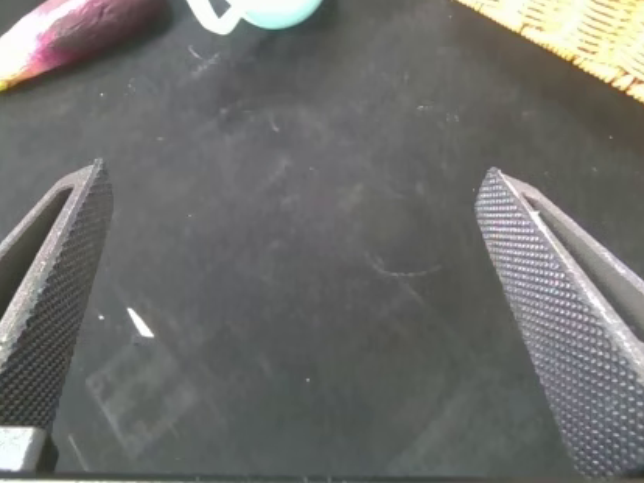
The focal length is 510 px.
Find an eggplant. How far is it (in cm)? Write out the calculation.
Pixel: (112, 0)
Opposite edges: (44, 2), (72, 59)
Span in pixels = √((72 − 44)² + (59 − 2)²) = 64 px
Real span ≈ 4.2 cm
Depth = focal length × real span / span in pixels = 510 × 4.2 / 64 = 33.5 cm
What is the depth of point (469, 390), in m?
0.224
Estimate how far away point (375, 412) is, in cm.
22.9
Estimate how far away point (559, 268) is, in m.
0.093
